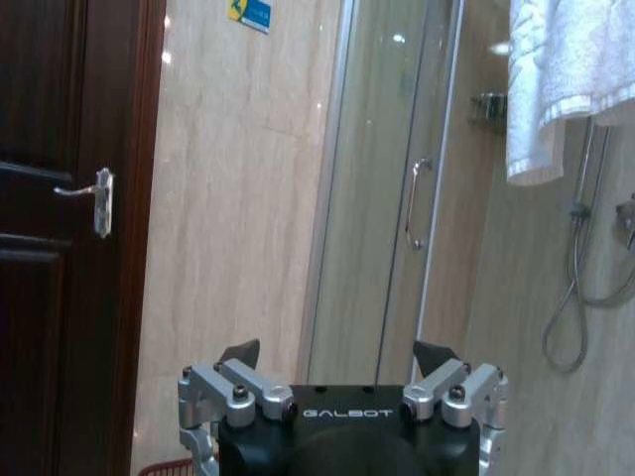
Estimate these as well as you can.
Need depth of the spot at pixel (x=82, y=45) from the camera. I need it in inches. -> About 34.1 inches.
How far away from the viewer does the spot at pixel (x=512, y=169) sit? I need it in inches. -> About 22.5 inches.
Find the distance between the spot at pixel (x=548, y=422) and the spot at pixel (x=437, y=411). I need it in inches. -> About 54.4 inches.
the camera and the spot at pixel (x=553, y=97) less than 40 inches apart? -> Yep.
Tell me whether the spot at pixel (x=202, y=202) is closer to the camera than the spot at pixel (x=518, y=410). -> Yep.
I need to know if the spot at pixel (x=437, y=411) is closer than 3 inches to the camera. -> Nope.
